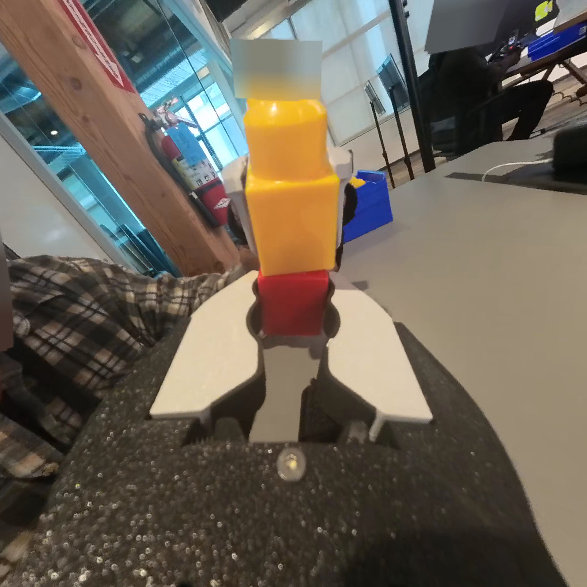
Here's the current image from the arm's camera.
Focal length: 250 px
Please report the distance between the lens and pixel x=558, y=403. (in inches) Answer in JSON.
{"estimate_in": 6.5}
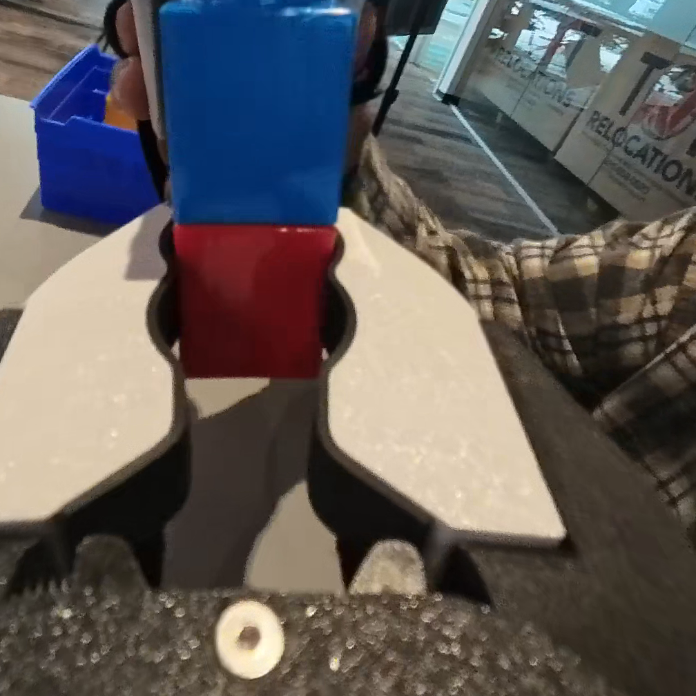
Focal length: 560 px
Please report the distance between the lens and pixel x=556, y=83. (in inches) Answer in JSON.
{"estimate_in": 125.6}
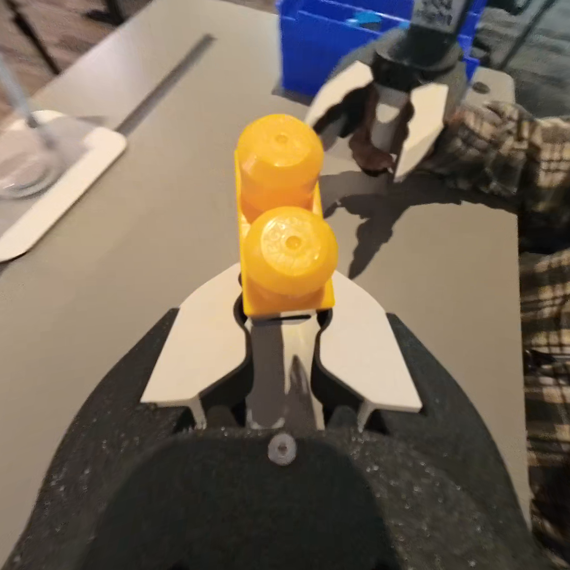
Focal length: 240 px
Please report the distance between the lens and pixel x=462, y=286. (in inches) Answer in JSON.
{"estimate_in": 11.6}
